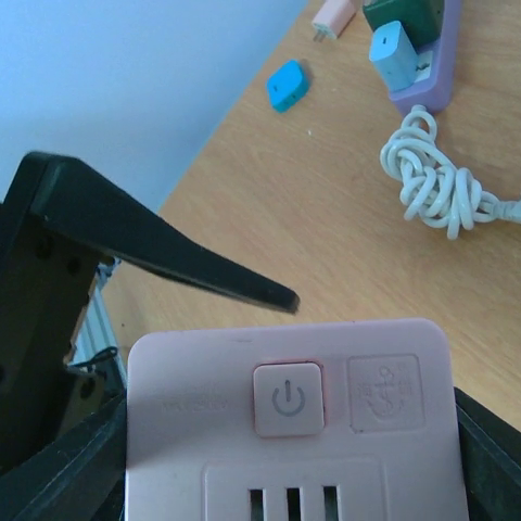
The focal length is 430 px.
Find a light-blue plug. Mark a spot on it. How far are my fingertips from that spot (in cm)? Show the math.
Where the fingertips would meet: at (294, 408), depth ≈ 9.5 cm
Light-blue plug: at (393, 53), depth ≈ 36.9 cm
Ahead = object depth - fingertip depth = 36.9 - 9.5 = 27.4 cm
Right of the fingertips ≈ 8.7 cm
Down from the fingertips ≈ -21.1 cm
Distance = sqrt(ahead^2 + right^2 + down^2) = sqrt(27.4^2 + 8.7^2 + (-21.1)^2) = 35.7 cm
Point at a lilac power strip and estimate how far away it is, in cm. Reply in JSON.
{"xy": [431, 91], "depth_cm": 38.7}
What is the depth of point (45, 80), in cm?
58.9
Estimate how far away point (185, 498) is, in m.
0.05
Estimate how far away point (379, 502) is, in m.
0.05
